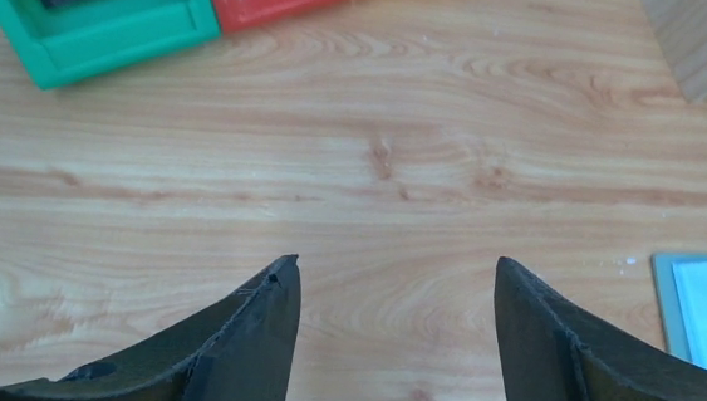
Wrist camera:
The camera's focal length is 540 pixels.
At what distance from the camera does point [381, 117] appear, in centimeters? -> 41.5 centimeters
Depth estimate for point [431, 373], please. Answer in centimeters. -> 35.9 centimeters
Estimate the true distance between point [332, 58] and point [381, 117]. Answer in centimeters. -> 6.1 centimeters
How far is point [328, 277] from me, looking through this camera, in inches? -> 14.6 inches
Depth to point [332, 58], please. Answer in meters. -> 0.426 meters
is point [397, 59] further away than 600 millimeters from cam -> no
